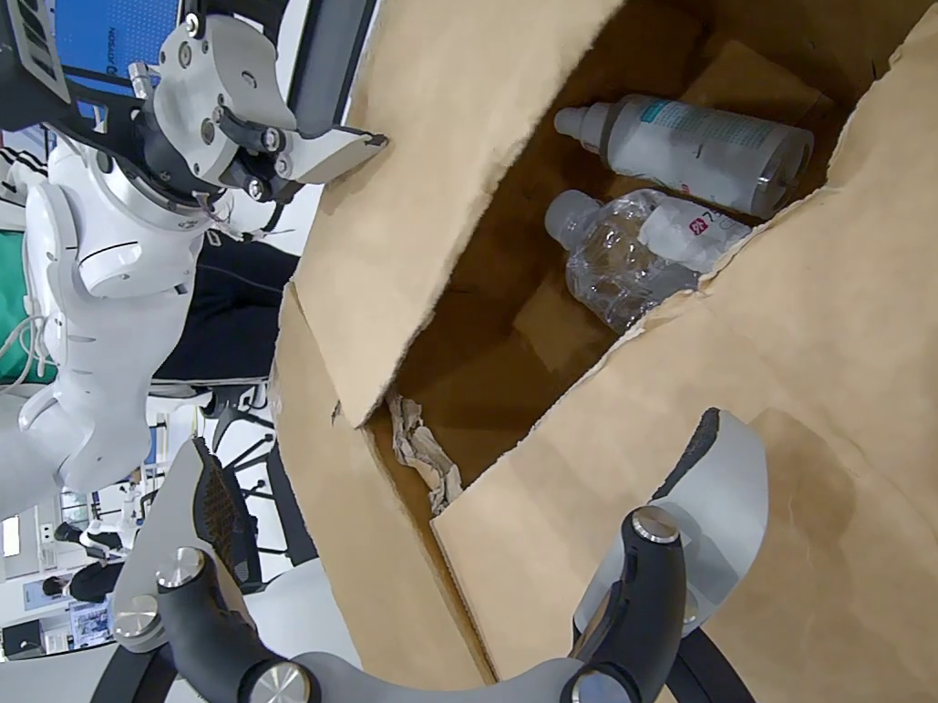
How much distance separates the camera from the white bottle? Give it in mm.
202
What's the actual width across the white bottle? Give it in mm.
40
